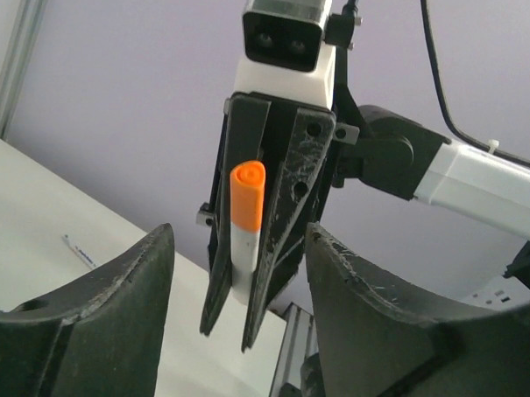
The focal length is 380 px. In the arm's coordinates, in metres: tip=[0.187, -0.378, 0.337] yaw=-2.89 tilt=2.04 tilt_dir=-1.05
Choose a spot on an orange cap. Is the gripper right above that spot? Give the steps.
Orange cap: at (248, 173)
Spot straight below the gripper: (239, 233)
Error right in the picture ≈ -0.011 m, after correcting for the viewing angle (in raw pixels, the point is right of the landing spot)
Error up in the picture ≈ -0.014 m, after correcting for the viewing angle (in raw pixels, the point is above the landing spot)
Picture right, in the arm's axes = (cos(yaw), sin(yaw)) = (cos(-2.89), sin(-2.89)) = (-0.969, -0.249)
Picture up, in the arm's axes = (-sin(yaw), cos(yaw)) = (0.249, -0.969)
Move = error right * picture right + error up * picture up = -0.011 * (-0.969, -0.249) + (-0.014) * (0.249, -0.969) = (0.007, 0.016) m
Goal = tip + move = (0.187, -0.378) + (0.007, 0.016) = (0.194, -0.362) m
Length of the move = sqrt(0.007^2 + 0.016^2) = 0.017 m
Lined up (within 0.02 m)? 0.017 < 0.02, so yes
